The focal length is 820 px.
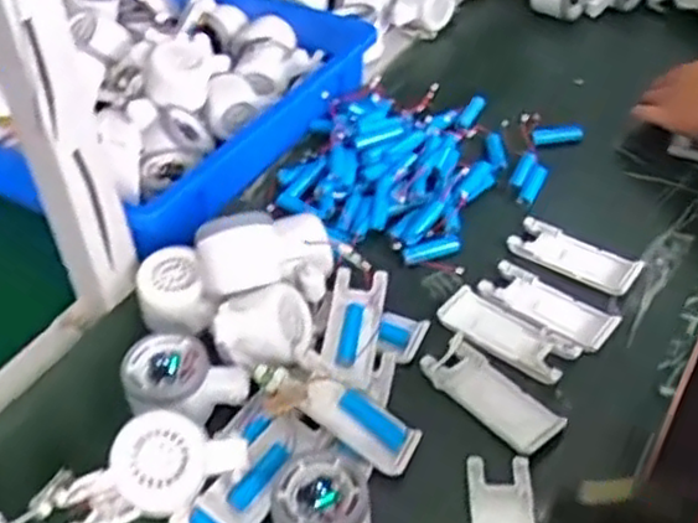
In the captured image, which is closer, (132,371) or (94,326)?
(132,371)

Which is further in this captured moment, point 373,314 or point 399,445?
point 373,314

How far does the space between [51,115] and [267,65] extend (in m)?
0.353

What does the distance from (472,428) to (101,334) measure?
0.302 meters

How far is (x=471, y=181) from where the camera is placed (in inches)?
29.50

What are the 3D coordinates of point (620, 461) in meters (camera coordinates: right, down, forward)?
(0.183, 0.135, 0.558)

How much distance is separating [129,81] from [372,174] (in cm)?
26.1

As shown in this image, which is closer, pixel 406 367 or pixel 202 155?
pixel 406 367

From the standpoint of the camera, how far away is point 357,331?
2.026ft

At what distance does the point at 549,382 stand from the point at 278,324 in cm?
20.2

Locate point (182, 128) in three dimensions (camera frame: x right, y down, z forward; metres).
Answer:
(-0.156, -0.125, 0.760)

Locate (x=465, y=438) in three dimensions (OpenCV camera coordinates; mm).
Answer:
(79, 120, 563)

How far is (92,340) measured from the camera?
652mm

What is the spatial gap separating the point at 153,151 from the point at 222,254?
17.3 centimetres

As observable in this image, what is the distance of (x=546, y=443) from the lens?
22.01 inches

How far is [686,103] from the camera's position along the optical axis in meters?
0.762

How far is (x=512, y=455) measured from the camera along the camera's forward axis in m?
0.554

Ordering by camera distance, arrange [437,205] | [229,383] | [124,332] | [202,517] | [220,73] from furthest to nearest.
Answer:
[220,73]
[437,205]
[124,332]
[229,383]
[202,517]

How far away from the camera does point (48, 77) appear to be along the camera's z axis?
1.687 feet

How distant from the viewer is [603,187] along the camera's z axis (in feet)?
2.529

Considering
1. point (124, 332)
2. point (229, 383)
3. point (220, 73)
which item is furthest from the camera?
point (220, 73)

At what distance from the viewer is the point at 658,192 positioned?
30.28 inches

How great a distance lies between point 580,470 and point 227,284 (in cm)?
27.7
